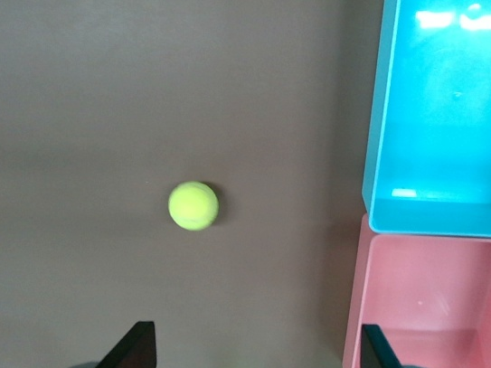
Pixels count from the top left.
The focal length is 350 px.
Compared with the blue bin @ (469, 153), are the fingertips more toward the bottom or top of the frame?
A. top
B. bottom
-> B
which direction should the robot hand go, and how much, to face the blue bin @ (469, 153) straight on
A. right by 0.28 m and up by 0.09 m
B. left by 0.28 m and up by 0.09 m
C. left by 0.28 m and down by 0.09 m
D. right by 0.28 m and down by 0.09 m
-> A
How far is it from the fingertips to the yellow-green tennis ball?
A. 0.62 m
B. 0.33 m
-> B
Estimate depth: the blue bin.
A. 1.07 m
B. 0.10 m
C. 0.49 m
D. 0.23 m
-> C
